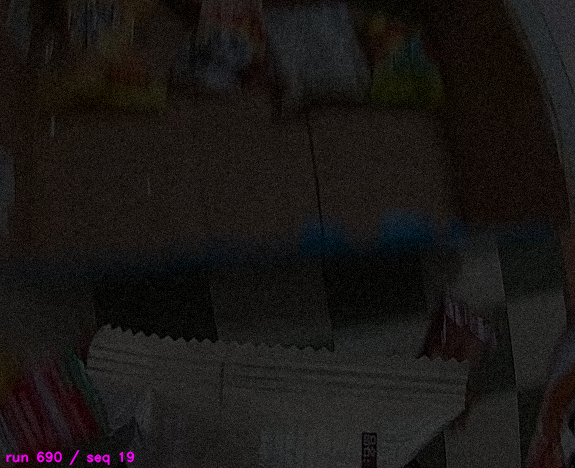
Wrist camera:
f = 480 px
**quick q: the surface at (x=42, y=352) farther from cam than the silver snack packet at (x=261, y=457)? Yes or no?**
yes

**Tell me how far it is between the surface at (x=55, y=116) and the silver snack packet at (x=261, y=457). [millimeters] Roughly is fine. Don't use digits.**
two hundred eighty-six millimetres

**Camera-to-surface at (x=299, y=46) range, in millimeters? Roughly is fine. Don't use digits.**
three hundred twenty-two millimetres

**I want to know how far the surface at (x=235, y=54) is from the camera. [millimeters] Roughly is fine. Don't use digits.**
three hundred twelve millimetres

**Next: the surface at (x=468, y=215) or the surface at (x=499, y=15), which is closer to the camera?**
the surface at (x=499, y=15)

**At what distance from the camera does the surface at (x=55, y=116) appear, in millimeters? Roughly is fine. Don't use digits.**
two hundred ninety-one millimetres

